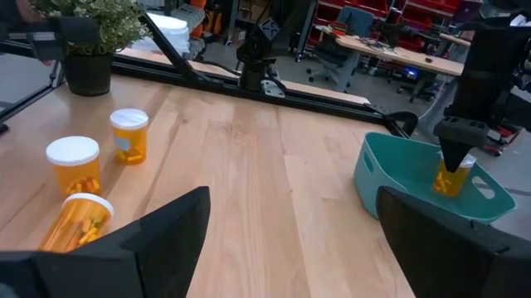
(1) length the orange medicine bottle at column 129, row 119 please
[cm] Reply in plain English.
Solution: The maximum extent of the orange medicine bottle at column 129, row 119 is roughly 7.5 centimeters.
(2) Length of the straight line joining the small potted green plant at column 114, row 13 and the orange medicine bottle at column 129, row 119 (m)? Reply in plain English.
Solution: The small potted green plant at column 114, row 13 and the orange medicine bottle at column 129, row 119 sit about 0.189 meters from each other.
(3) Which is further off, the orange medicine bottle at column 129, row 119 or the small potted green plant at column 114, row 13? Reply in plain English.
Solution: Looking at the orange medicine bottle at column 129, row 119 and the small potted green plant at column 114, row 13, the one further back is the small potted green plant.
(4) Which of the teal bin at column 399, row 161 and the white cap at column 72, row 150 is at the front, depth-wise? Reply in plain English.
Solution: Between the teal bin at column 399, row 161 and the white cap at column 72, row 150, the one more in the foreground is the white cap.
